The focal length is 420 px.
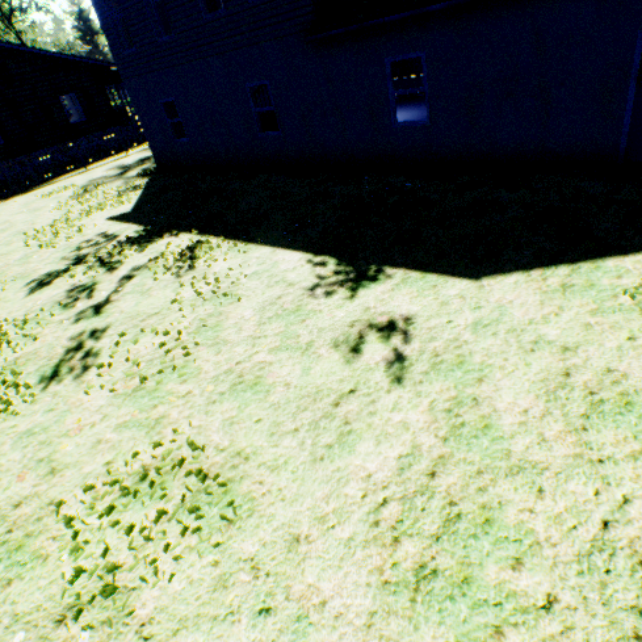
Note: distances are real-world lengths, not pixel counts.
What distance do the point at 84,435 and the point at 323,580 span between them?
3.34 meters

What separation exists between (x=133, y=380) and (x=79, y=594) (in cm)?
266

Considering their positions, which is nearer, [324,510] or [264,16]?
[324,510]

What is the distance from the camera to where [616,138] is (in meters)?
7.97

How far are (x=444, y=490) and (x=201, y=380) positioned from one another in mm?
3162

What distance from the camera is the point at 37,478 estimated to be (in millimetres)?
4569

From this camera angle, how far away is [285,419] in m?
4.54

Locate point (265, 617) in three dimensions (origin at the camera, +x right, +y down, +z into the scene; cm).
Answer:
(-39, 206, 308)

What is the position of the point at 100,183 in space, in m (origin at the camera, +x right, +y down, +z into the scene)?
(-9.55, -6.00, 17.64)

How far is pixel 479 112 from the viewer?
29.9 feet

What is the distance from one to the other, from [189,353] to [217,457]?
76.8 inches

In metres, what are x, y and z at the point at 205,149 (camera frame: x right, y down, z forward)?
(-4.41, -6.59, 15.51)

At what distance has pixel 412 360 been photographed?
4.87 m

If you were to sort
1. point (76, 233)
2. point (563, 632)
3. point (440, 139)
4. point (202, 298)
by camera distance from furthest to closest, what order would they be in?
point (76, 233) > point (440, 139) > point (202, 298) > point (563, 632)

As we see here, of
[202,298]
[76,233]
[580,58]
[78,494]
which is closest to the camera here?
[78,494]

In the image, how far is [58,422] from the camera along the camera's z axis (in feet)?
17.2

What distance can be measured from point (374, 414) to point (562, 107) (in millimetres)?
7731

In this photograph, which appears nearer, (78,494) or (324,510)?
(324,510)

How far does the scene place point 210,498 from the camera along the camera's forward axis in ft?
12.9

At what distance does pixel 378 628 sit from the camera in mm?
2904

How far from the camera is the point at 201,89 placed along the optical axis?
45.5 feet

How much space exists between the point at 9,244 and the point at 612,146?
1579cm
